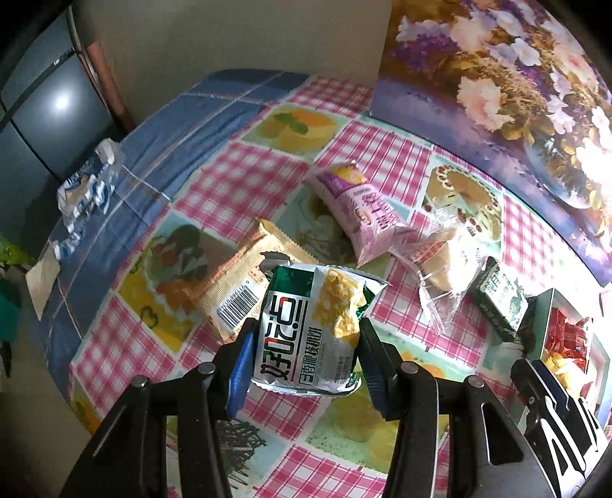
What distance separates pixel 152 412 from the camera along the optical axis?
54 mm

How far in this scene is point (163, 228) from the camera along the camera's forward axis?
9.26 inches

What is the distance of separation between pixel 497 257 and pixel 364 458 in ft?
0.81

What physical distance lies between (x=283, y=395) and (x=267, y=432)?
38mm

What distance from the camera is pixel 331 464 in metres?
0.14

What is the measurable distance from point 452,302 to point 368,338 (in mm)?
112

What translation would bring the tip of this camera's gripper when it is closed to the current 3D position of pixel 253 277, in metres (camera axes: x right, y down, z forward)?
(-0.037, -0.024, 0.039)

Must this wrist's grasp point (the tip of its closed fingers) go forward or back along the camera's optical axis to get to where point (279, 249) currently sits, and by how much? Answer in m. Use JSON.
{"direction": "forward", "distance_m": 0.052}

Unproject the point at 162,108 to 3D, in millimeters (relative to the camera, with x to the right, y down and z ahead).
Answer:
(-323, -350, 371)

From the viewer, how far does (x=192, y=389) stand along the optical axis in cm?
6.2

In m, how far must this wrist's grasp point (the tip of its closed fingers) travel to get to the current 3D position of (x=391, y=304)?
0.10

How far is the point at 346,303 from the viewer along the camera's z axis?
0.11 meters

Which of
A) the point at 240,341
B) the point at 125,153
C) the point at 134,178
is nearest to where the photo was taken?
the point at 240,341

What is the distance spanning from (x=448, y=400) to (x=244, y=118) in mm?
399

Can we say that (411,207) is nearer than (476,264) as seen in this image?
No

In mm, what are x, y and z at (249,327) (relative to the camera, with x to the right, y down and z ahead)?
(-25, 29, 102)

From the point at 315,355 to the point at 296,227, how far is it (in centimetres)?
14.5

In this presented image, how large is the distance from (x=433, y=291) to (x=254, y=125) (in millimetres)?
317

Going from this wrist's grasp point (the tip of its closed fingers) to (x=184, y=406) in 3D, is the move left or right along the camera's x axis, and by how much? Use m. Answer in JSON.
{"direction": "left", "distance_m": 0.036}

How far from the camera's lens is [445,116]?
9.16 inches

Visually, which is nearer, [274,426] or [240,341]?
[240,341]

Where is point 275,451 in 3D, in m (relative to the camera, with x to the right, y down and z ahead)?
(-0.024, 0.154, 0.146)

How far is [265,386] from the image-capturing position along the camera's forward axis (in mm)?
102

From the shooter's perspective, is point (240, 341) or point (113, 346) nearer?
point (240, 341)

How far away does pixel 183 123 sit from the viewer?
1.070 feet

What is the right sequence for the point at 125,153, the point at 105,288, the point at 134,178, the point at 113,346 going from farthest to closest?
the point at 125,153, the point at 134,178, the point at 105,288, the point at 113,346

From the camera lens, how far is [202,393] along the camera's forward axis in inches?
2.38
